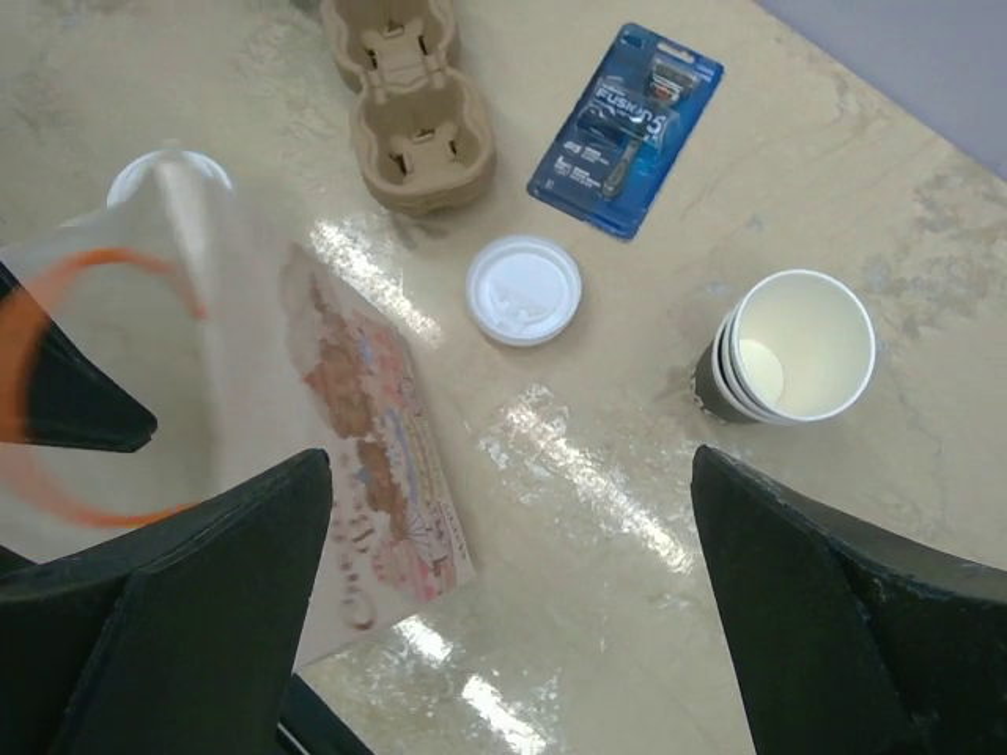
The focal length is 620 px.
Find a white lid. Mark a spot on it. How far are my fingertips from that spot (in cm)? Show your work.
Where the fingertips would meet: pixel (510, 461), depth ≈ 14.9 cm
White lid: pixel (523, 283), depth ≈ 51.0 cm
Forward = object depth - fingertip depth = 51.0 - 14.9 = 36.1 cm
Right of the fingertips ≈ 0.7 cm
Down from the fingertips ≈ -10.3 cm
Total distance = sqrt(forward^2 + right^2 + down^2) = sqrt(36.1^2 + 0.7^2 + (-10.3)^2) = 37.5 cm
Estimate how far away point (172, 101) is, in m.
0.56
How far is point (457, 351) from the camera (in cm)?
51.5
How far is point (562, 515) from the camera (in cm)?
48.9
